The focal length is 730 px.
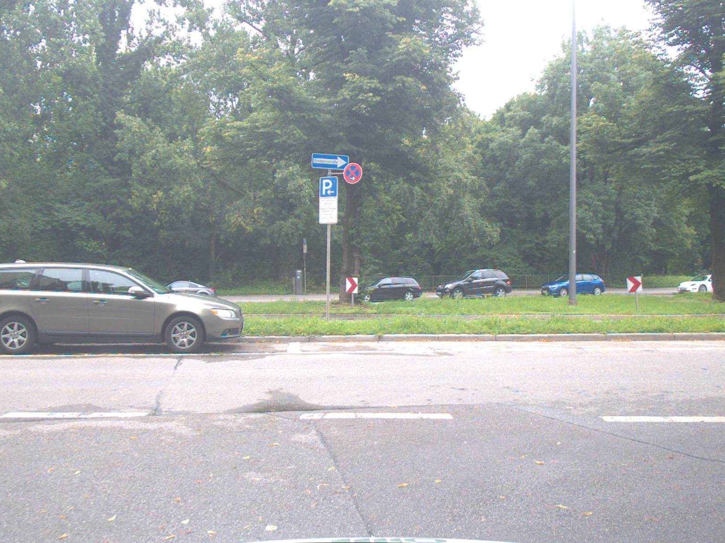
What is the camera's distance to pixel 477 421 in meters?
7.44

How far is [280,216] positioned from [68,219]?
46.8 ft

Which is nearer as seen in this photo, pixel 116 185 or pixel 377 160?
pixel 377 160

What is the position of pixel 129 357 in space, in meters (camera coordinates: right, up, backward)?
(-4.05, -1.43, -12.69)

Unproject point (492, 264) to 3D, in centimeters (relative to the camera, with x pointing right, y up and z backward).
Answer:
(1010, 52, -5715)

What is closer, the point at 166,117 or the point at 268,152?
the point at 268,152

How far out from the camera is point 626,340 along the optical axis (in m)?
15.1

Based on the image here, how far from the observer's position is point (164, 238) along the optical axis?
4989 centimetres

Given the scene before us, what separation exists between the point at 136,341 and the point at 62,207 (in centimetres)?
4204

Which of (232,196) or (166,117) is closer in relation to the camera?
(166,117)

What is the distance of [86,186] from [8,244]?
13.7 metres

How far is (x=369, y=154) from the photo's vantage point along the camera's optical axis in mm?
24832

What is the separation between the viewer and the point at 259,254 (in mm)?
51841

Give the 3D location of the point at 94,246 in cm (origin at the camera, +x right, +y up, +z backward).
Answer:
(-1757, 156, -4761)

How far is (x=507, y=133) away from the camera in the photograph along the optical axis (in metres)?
55.2

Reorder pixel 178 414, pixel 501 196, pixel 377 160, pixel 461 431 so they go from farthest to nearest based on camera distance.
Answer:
pixel 501 196
pixel 377 160
pixel 178 414
pixel 461 431

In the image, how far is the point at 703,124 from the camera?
100 ft

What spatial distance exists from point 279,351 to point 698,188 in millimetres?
23717

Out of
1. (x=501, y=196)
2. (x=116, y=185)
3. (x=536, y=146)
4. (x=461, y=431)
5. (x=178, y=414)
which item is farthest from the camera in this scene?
(x=501, y=196)

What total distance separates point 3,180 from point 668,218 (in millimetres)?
47912

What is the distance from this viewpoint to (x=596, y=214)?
52.1 m

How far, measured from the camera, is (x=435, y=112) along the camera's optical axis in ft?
79.8

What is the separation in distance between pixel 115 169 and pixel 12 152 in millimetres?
9575
